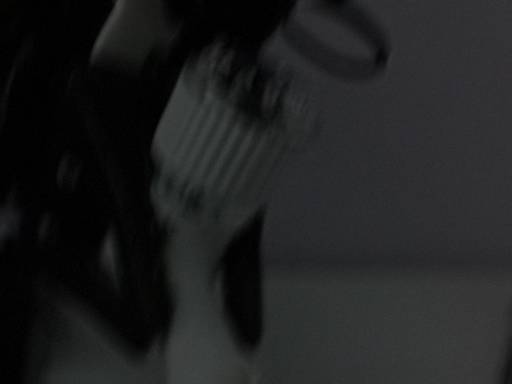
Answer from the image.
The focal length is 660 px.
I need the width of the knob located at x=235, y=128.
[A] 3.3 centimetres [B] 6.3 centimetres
A

